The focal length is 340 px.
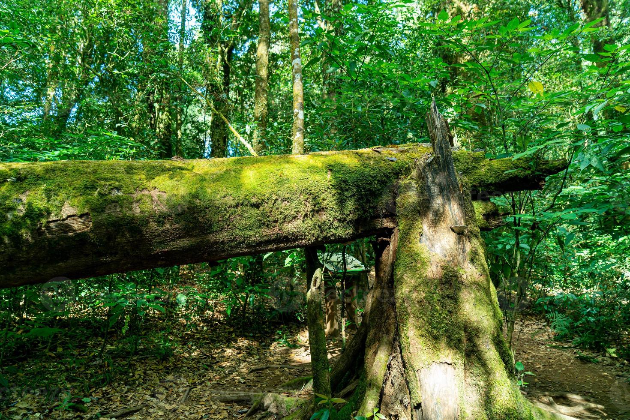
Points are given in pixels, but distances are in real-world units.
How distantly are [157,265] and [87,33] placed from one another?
33.4 ft

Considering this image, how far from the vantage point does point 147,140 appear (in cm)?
1000

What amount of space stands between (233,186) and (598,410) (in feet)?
14.6

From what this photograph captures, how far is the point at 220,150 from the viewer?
11180 millimetres

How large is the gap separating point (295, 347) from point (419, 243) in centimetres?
449

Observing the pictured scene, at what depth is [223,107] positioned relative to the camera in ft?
31.2

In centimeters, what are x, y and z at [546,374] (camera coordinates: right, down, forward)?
(337, 240, 494)

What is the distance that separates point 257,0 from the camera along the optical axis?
12875 mm

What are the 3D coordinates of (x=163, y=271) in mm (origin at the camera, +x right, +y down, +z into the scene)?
(-2506, 1020, 5629)

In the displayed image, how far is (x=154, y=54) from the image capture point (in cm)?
909

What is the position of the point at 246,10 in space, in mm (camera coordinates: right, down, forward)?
(-2512, -7331, 12469)

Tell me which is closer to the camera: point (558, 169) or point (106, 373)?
point (558, 169)

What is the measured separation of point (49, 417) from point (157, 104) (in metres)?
9.39

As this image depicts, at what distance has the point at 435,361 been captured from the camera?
2.31 m

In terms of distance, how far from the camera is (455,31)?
139 inches

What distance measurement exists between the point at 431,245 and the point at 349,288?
149 inches

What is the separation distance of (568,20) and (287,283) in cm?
1069

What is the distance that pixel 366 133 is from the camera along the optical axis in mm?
4809

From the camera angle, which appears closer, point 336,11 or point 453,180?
point 453,180

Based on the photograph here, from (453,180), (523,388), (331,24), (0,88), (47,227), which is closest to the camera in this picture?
(47,227)

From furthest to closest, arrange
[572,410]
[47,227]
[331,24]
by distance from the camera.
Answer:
[331,24], [572,410], [47,227]

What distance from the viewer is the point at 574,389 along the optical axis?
4.35 meters

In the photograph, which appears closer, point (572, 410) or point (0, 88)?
point (572, 410)
